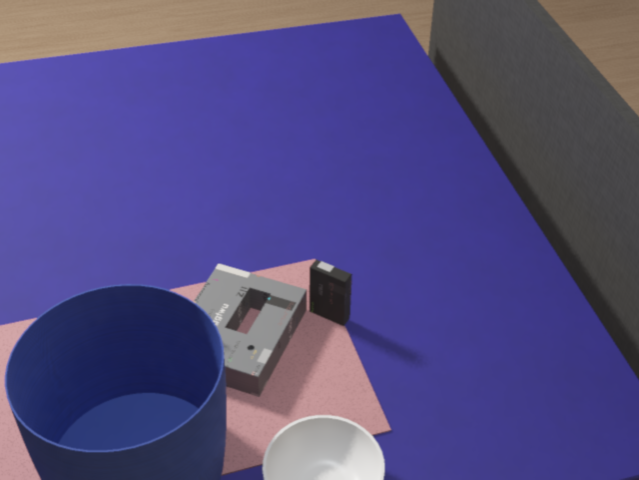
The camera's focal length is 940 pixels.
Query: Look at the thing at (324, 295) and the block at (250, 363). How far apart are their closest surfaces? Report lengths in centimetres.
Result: 0.4
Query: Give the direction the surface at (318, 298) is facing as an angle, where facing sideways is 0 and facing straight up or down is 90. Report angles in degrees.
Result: 0
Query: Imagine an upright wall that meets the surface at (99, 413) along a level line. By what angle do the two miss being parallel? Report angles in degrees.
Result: 90
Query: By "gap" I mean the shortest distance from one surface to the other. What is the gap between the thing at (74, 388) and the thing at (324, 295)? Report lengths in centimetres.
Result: 18.5
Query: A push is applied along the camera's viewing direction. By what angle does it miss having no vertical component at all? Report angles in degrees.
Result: 43
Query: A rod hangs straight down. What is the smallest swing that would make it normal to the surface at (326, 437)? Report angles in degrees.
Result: 53
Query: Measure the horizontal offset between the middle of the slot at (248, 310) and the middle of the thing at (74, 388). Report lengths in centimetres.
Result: 21.7
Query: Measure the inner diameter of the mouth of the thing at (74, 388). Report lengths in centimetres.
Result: 20.0
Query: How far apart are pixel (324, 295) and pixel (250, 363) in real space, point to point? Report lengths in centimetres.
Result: 13.3
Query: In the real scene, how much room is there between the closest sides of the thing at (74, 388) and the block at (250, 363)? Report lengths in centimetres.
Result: 3.1
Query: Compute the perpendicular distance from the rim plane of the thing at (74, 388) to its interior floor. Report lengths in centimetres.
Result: 16.6
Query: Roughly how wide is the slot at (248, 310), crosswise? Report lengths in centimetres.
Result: 2.9
